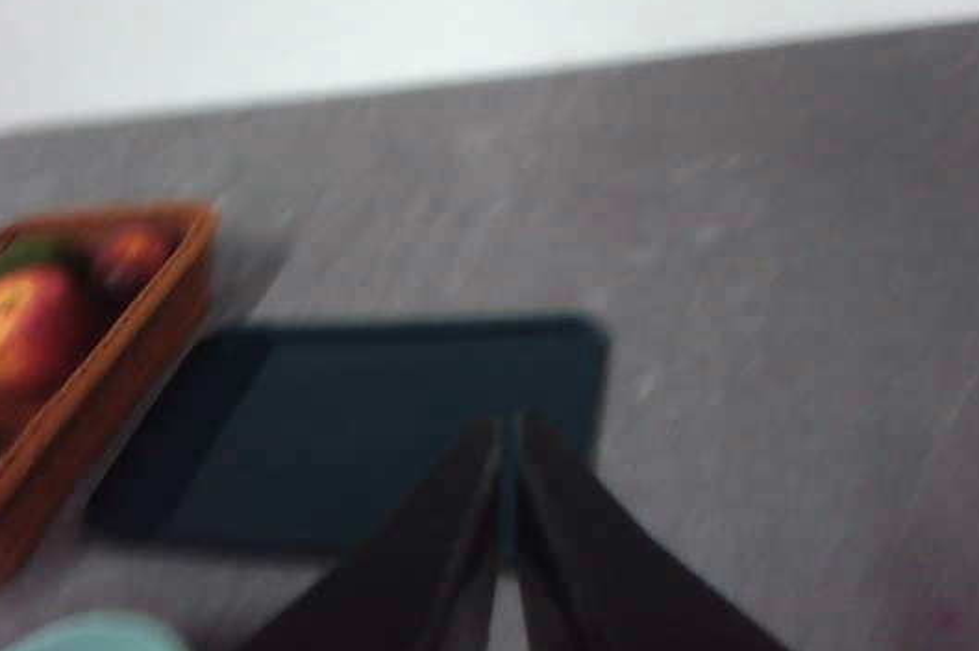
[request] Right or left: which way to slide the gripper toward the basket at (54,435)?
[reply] Left.
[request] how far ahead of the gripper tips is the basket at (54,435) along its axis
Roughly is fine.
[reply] About 10 inches.
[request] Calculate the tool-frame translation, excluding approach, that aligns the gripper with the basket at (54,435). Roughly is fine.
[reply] Left by 9 inches, down by 7 inches.
